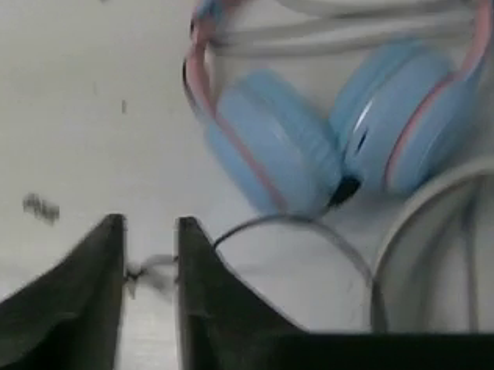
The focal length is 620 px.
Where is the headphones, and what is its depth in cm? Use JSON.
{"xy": [397, 120], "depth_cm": 29.8}
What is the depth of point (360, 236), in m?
0.36
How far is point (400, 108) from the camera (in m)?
0.30
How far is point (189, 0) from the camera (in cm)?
43.8
